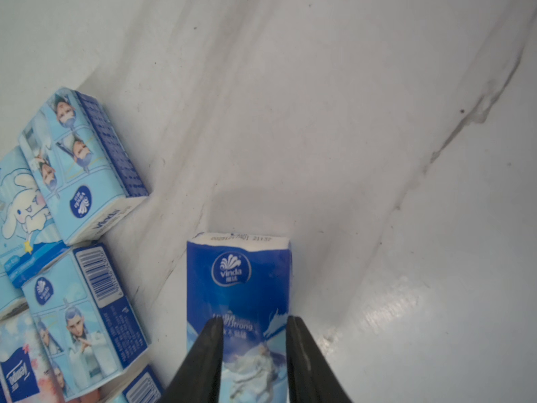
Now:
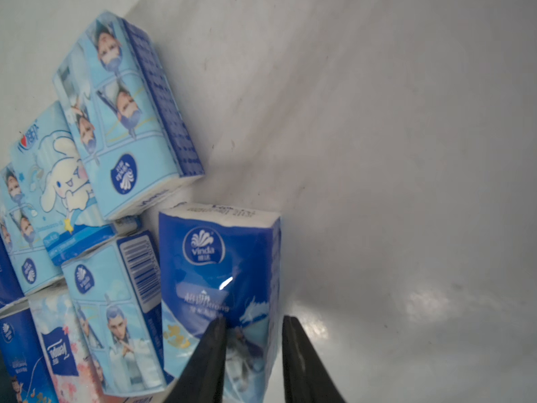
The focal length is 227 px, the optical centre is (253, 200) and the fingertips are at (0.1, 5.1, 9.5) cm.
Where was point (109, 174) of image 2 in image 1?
[68, 204]
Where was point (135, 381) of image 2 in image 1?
[94, 373]
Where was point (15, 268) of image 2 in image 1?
out of view
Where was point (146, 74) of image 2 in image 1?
[95, 127]
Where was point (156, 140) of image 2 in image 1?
[105, 172]
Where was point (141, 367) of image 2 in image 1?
[98, 358]
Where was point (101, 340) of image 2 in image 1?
[61, 344]
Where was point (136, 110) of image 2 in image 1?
[88, 152]
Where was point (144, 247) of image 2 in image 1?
[98, 256]
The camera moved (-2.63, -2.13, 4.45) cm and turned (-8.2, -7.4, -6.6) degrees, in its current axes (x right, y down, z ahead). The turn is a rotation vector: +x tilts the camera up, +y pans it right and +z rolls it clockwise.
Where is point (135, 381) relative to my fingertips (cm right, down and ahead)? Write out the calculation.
Same point in image 1: (94, 373)
Lens distortion: small
With the camera's turn undone = (94, 373) rotated by (8.2, 7.4, 6.6) degrees = (131, 302)
Shift in y = 302 − 381 = -79 px
Pixels from centre = 302 − 200 = 102 px
Depth = (focal length × move down − pixels from centre × move ahead) ÷ shift = (227 × (-2.13) − 102 × 4.45) ÷ (-79) = (-483.51 − 453.9) ÷ (-79) = -937.41 ÷ (-79) = 11.9 cm
Right of the camera ≈ -6.2 cm
Down from the camera ≈ 8.9 cm
Offset = (right, down, depth) − fingertips = (-6.2, 8.9, 11.9) − (0.1, 5.1, 9.5) = (-6.3, 3.8, 2.4) cm
Would the fingertips close on that exact spot? no
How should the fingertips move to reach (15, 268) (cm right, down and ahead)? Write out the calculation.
Same point in image 1: out of view, so can't triangulate
Depth by eye ≈ 15.1 cm
Right of the camera ≈ -15.9 cm
Down from the camera ≈ 4.2 cm
Offset = (right, down, depth) − fingertips = (-15.9, 4.2, 15.1) − (0.1, 5.1, 9.5) = (-16.0, -0.9, 5.6) cm
Would the fingertips close on that exact spot? no
